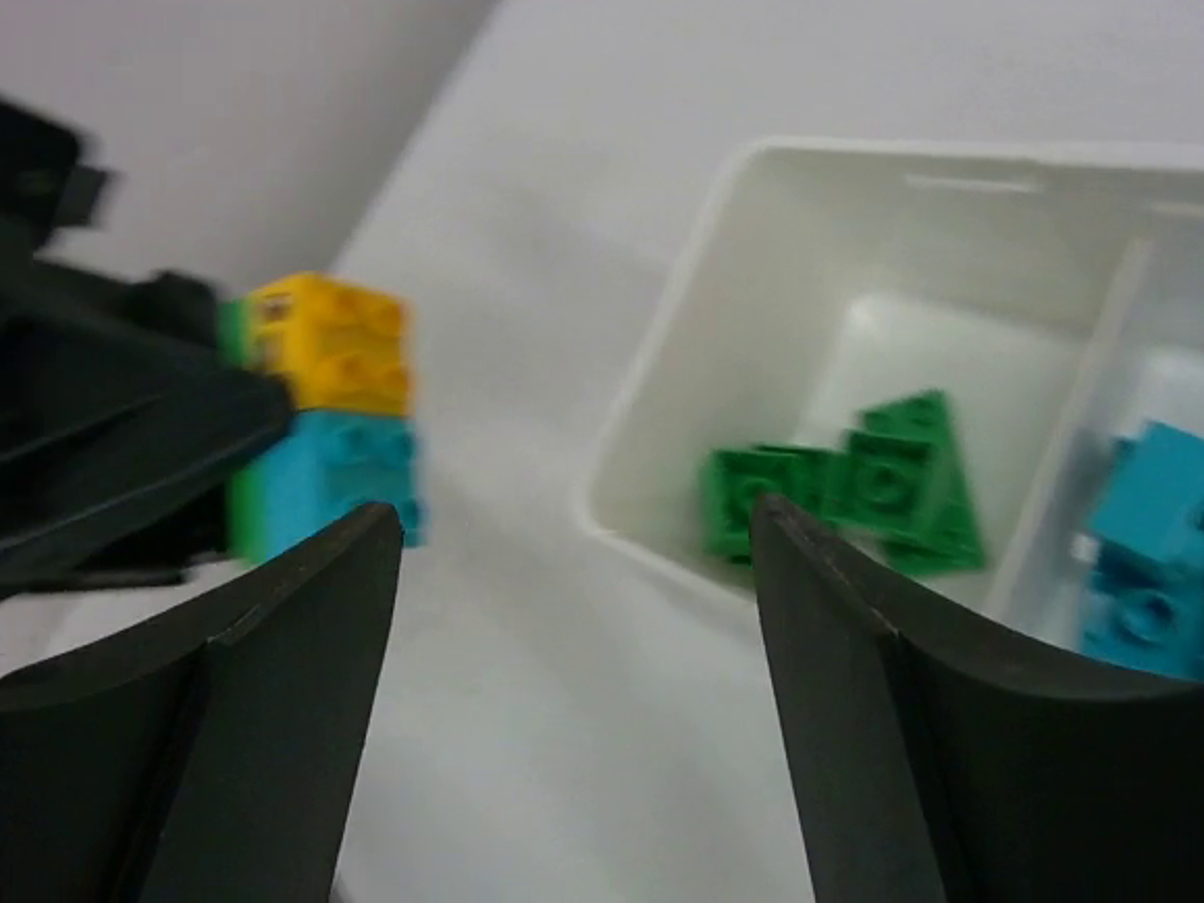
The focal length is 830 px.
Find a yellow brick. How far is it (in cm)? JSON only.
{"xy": [323, 331], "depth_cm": 18.6}
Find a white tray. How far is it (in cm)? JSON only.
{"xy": [1071, 290], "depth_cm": 25.7}
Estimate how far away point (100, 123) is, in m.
0.537
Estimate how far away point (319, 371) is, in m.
0.183
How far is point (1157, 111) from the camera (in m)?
0.287
